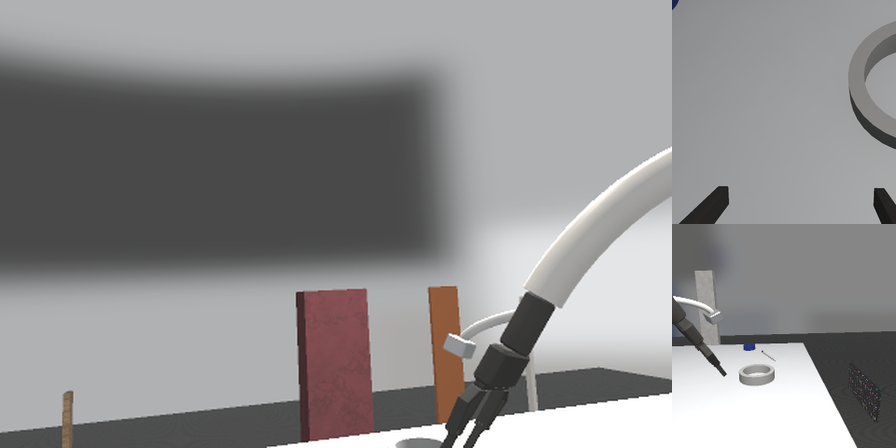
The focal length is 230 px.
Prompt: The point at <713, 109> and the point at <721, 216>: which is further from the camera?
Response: point at <713, 109>

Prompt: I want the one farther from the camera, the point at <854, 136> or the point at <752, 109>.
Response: point at <752, 109>

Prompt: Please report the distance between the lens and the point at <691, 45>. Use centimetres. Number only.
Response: 25.9

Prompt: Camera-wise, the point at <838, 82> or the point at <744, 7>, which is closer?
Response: point at <838, 82>

